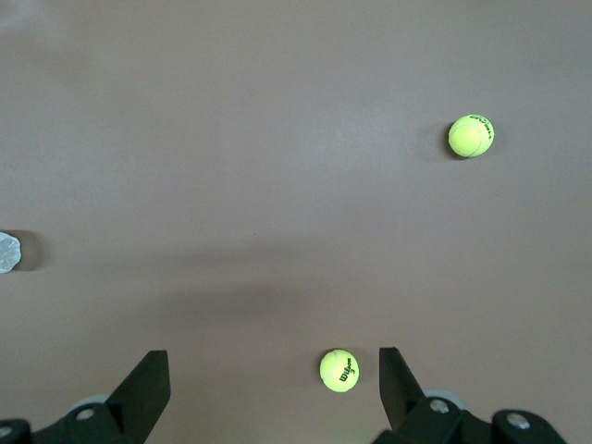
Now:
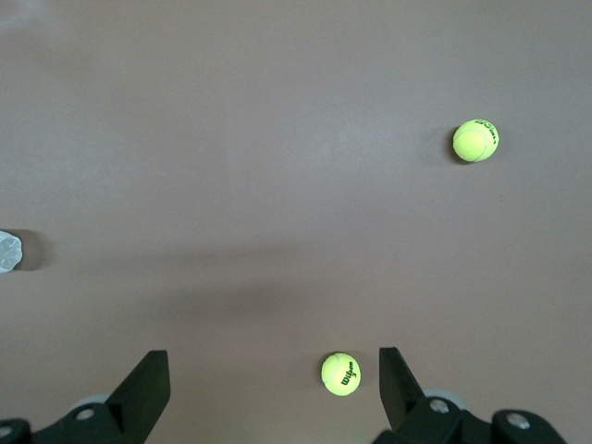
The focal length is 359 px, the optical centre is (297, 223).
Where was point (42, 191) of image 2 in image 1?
[39, 192]
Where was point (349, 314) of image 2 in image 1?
[347, 311]
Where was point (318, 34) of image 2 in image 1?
[313, 32]
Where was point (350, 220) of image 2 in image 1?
[346, 217]
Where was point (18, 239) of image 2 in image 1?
[16, 239]
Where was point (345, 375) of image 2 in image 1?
[343, 371]
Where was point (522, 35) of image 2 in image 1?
[516, 30]
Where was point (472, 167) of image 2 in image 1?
[468, 163]
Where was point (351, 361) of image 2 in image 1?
[350, 357]
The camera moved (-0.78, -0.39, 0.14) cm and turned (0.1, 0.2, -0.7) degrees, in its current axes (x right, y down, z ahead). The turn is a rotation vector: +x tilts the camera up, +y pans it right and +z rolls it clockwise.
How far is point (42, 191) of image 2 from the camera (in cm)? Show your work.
In image 1: (39, 192)
Lens distortion: small
With the camera's turn undone = (39, 192) rotated by (-0.1, -0.2, 0.7) degrees = (38, 189)
Shift in x = 38 - 42 = -4 px, too small to triangulate
Depth ≈ 63.8 cm
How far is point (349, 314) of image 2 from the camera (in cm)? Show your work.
In image 1: (347, 311)
Lens distortion: small
With the camera's turn undone = (347, 311) rotated by (-0.1, -0.2, 0.7) degrees = (345, 312)
Shift in x = 345 - 349 = -4 px, too small to triangulate
Depth ≈ 64.9 cm
